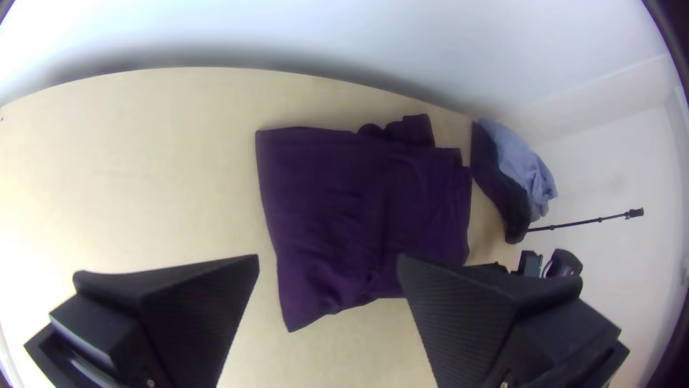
Prompt: Which lies at the greater depth: the point at [277, 355] or the point at [373, 62]?
Response: point at [373, 62]

Prompt: For the log: distance between the point at [277, 355] and the point at [371, 146]? Measure in cm. No need to be exact. Number only.
Response: 28

Prompt: From this vantage point, how far off is the point at [371, 146]? Measure in cm. No need to be exact. Number only.
Response: 30

Prompt: Which one is more in the foreground, the point at [455, 253] or the point at [174, 121]?
Response: point at [174, 121]

Prompt: Less than 63 centimeters between the lens and the point at [373, 223]? True or false?
Response: True.

Prompt: What's the range from the camera to the point at [500, 58]? Measure in cm. No need to be exact. Number only.
Response: 43

